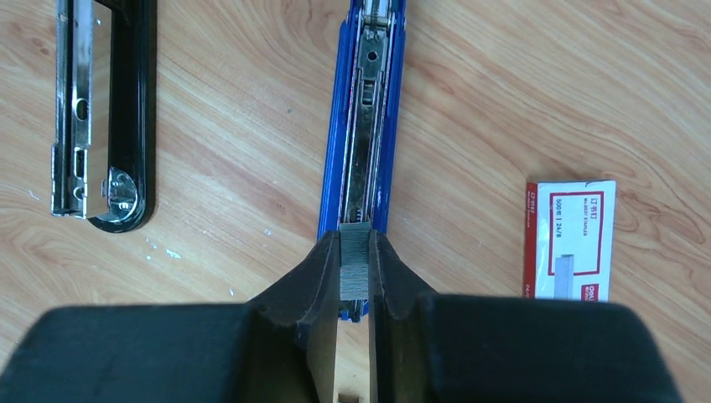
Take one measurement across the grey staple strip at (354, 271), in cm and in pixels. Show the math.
Physical size ≈ 3.2 cm
Edges: (354, 223), (354, 299)
Apparent size = 299 − 223 = 76 px
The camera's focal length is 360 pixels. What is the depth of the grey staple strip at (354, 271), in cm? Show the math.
Depth = focal length × physical size ÷ apparent size = 360 × 3.2 ÷ 76 = 15.2 cm
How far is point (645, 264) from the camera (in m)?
0.196
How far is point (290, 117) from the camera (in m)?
0.185
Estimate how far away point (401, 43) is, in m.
0.156
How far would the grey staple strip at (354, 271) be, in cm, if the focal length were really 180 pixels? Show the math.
Depth = focal length × physical size ÷ apparent size = 180 × 3.2 ÷ 76 = 7.6 cm
